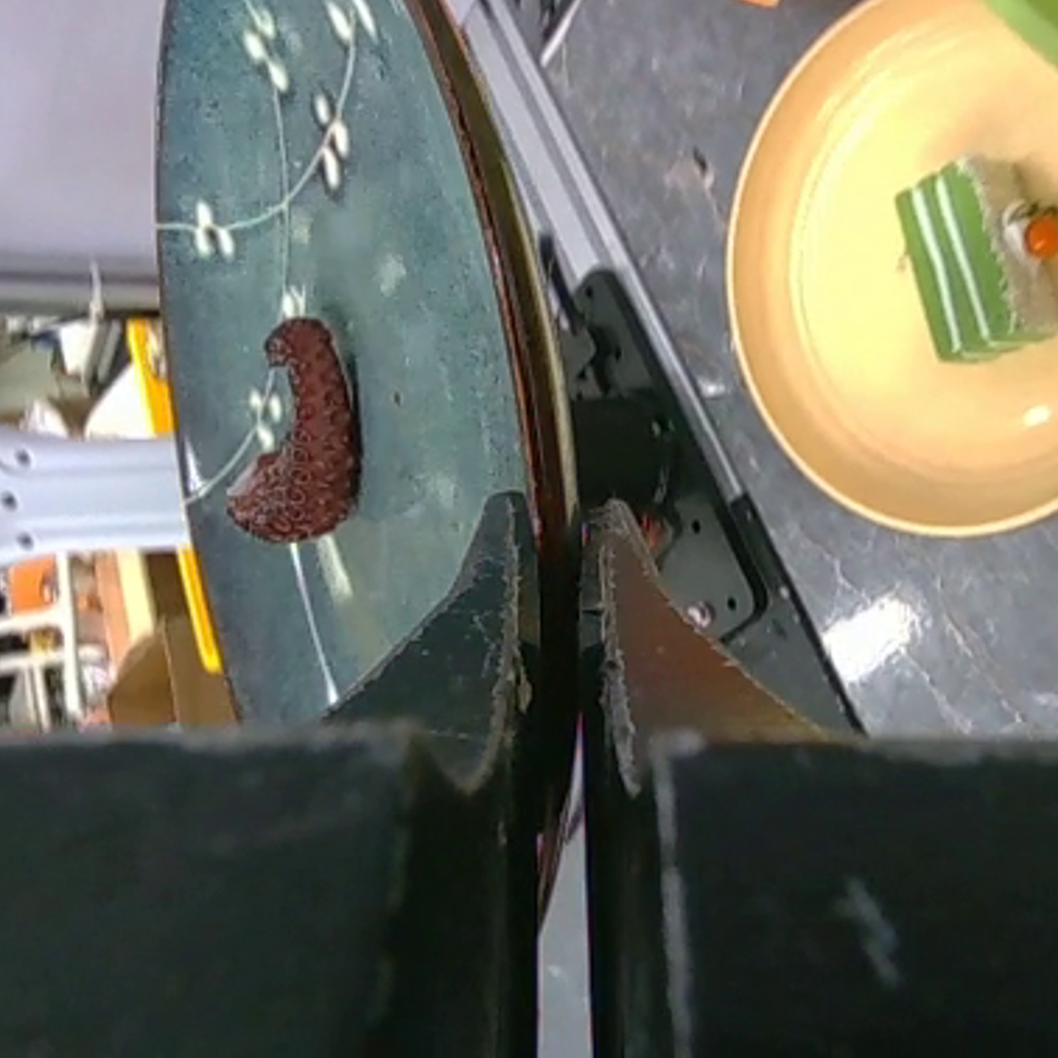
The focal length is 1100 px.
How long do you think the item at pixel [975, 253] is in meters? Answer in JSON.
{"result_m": 0.07}

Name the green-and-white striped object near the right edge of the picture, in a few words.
a slice of layered cake

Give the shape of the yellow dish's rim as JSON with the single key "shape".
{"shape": "round"}

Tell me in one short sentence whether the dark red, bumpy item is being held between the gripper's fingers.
No, it isn't between the gripper's fingers.

